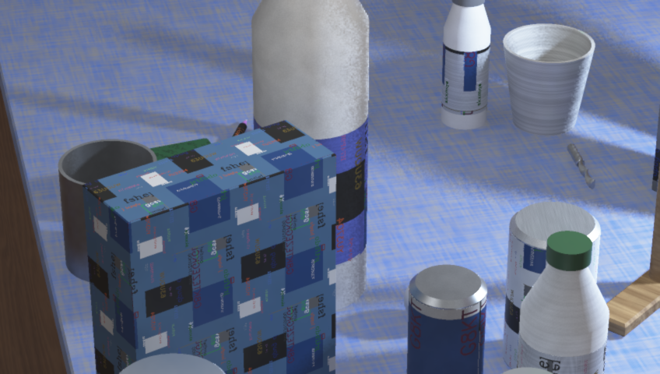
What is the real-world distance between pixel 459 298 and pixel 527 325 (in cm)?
4.9

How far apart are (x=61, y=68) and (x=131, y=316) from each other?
669 millimetres

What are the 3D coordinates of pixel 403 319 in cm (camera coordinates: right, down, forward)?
(5.8, 10.3, 151.3)

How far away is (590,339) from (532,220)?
147mm

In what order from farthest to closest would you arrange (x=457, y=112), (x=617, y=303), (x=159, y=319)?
(x=457, y=112), (x=617, y=303), (x=159, y=319)

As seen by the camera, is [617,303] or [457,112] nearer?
[617,303]

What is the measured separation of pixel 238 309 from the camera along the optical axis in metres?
1.322

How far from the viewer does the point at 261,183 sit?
1.286m

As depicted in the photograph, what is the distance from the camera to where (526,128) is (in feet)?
5.838

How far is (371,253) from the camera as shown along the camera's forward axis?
1.598 meters

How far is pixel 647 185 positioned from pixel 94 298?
0.586 meters

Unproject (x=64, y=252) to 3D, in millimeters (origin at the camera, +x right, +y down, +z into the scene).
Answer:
(-217, 54, 1583)

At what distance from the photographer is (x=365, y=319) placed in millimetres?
1512

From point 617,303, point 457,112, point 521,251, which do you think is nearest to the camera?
point 521,251

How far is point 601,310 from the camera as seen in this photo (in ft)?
4.224

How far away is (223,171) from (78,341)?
263 millimetres

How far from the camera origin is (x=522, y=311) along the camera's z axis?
4.262ft

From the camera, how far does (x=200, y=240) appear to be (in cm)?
127.5

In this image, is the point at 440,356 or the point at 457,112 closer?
the point at 440,356

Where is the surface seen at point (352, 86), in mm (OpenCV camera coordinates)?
(17, -75, 1436)

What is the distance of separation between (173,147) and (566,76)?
1.184 ft

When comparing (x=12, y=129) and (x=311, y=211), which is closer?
(x=311, y=211)

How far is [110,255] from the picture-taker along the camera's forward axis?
1.273 meters
